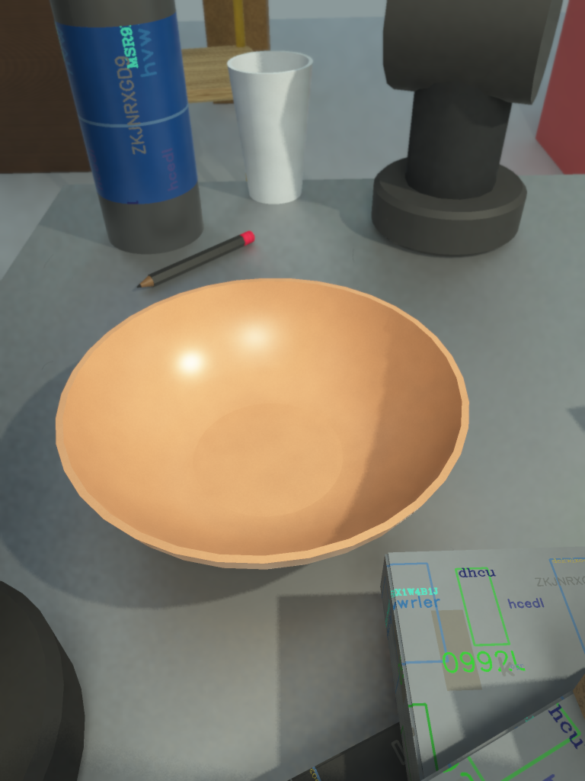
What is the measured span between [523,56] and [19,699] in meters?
0.402

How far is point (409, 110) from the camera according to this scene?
2.724 meters

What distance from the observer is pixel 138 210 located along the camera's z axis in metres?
0.435

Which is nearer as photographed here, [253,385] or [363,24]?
[253,385]

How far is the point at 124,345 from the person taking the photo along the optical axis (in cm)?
30.7

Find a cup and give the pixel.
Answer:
(272, 120)

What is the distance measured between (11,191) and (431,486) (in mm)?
2340

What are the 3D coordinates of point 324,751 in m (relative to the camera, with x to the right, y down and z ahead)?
(0.011, 0.123, 0.207)

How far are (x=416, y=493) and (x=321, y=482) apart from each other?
57mm

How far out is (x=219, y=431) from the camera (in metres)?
0.314

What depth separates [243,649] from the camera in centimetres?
23.3

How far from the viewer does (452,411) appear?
0.872ft

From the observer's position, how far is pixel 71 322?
15.57 inches

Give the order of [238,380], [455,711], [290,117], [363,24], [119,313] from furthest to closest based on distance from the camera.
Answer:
1. [363,24]
2. [290,117]
3. [119,313]
4. [238,380]
5. [455,711]

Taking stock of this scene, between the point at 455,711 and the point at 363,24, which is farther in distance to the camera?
the point at 363,24

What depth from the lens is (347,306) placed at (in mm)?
328

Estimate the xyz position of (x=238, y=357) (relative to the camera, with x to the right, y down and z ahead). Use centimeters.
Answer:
(-3.0, -1.9, 33.9)

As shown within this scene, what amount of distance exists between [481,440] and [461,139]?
0.219m
